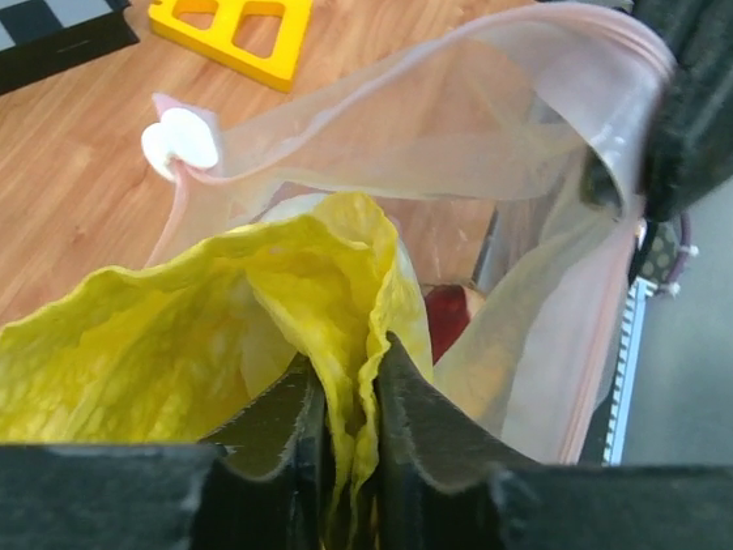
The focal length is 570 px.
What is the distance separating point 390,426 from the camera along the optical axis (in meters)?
0.086

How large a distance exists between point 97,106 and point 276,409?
1.339 ft

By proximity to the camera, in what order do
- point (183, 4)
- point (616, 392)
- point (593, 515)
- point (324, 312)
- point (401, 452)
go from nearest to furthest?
point (593, 515) < point (401, 452) < point (324, 312) < point (616, 392) < point (183, 4)

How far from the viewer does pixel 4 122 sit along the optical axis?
40.2 centimetres

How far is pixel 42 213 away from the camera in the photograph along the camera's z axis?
38.0cm

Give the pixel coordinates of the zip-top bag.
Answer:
(450, 126)

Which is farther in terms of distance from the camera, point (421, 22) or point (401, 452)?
point (421, 22)

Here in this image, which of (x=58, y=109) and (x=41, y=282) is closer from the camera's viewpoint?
(x=41, y=282)

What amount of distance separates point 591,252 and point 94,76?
0.448 metres

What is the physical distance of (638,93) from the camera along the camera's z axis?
0.238 ft

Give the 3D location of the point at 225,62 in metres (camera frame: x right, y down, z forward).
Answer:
(-0.114, -0.172, 0.452)

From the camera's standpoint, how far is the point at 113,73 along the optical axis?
1.426ft

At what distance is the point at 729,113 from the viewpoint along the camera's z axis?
0.073 m

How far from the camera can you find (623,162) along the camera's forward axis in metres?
0.074

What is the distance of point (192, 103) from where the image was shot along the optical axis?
1.433 ft

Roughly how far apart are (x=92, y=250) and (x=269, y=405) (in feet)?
1.088

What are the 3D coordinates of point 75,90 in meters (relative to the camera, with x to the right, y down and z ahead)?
(-0.221, -0.140, 0.422)

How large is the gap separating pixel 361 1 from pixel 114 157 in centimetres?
26.4
